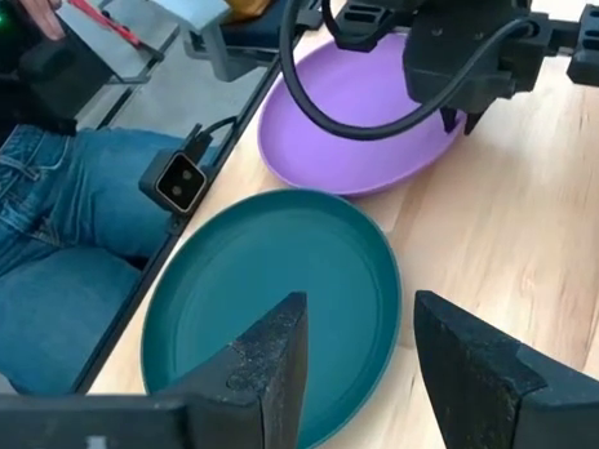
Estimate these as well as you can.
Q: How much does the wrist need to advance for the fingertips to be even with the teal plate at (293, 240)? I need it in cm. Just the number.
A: 22
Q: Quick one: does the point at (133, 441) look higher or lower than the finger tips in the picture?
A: Lower
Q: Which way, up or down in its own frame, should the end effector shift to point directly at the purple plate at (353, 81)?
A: up
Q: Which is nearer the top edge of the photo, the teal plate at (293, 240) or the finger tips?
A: The teal plate at (293, 240)
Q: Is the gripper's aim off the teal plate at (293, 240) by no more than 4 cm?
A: No
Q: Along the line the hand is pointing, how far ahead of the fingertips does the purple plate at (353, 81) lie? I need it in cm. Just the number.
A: 35
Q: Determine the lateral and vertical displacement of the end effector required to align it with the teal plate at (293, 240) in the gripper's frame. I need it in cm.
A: left 4; down 7
